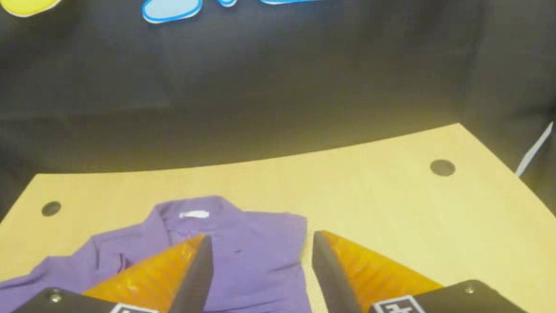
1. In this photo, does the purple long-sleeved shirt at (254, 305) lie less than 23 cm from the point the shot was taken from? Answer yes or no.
No
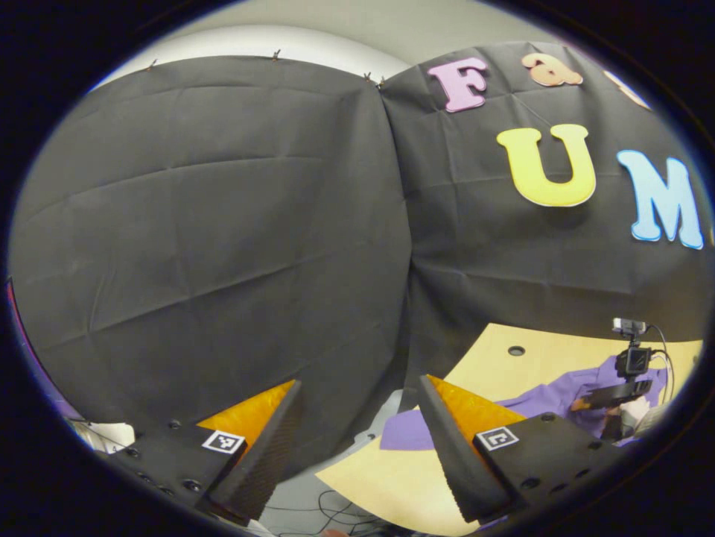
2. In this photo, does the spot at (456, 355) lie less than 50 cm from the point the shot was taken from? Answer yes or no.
No
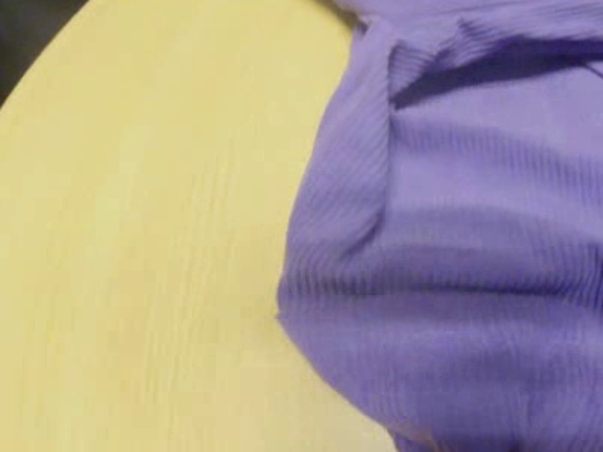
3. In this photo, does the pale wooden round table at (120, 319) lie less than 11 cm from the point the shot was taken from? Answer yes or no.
No
